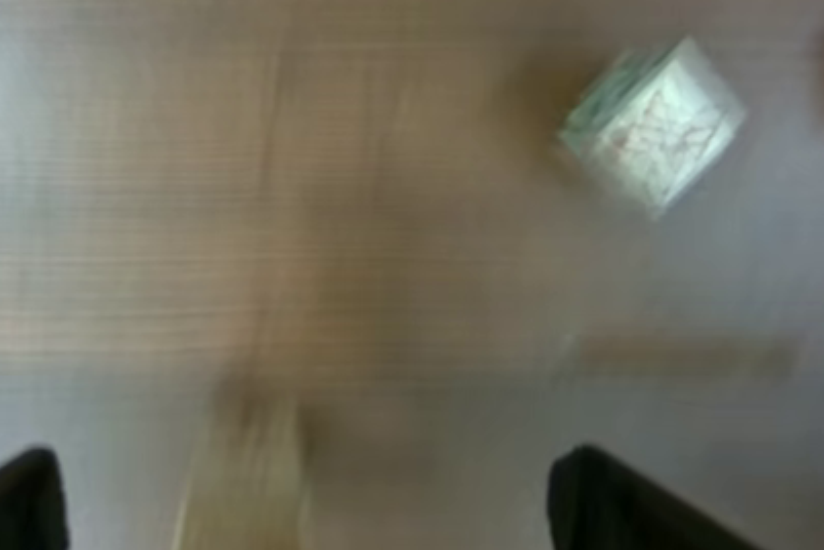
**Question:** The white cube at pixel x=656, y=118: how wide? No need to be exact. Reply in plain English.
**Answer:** A grasp on the white cube at pixel x=656, y=118 requires a jaw opening of about 2 in.

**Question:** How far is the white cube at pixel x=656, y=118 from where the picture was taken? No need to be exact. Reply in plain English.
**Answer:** The z-distance from the camera to the white cube at pixel x=656, y=118 is 7 in.

